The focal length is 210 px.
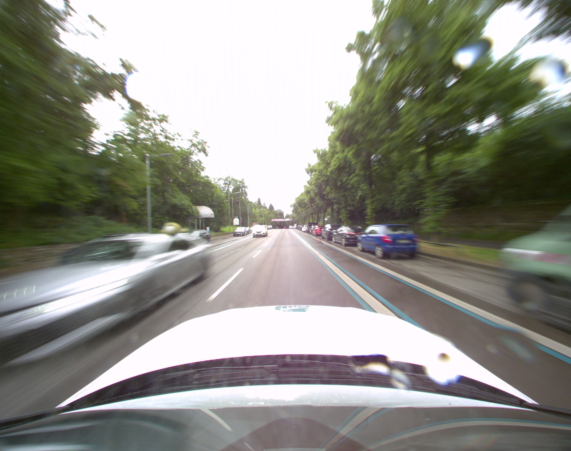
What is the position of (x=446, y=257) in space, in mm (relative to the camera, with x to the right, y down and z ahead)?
(6024, 1279, 8186)

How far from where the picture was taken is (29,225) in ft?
40.9

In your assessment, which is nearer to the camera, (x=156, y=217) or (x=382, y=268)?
(x=382, y=268)

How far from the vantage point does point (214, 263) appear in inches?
281

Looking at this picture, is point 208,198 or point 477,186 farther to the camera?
point 208,198

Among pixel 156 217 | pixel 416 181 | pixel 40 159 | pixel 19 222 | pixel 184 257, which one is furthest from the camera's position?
pixel 156 217

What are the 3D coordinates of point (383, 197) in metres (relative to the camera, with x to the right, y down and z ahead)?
(12.17, -3.45, 27.68)

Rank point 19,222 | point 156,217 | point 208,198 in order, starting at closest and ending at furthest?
point 19,222 < point 156,217 < point 208,198

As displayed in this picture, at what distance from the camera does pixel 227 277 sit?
6439 mm

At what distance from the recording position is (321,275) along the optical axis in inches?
251

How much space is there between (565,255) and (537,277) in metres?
0.74

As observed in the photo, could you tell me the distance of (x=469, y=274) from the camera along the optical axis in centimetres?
625

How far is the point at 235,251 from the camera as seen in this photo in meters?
13.5

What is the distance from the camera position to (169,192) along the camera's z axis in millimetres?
28519

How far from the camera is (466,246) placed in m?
9.76

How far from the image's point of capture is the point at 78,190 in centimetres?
1437

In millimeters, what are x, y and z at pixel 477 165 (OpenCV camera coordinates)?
(12158, -3772, 13806)

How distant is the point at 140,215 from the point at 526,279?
31.4 meters

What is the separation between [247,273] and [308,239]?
49.6ft

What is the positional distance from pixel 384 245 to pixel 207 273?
7022mm

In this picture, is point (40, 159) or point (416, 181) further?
point (416, 181)

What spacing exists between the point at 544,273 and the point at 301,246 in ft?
40.2

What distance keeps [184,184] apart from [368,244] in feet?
103
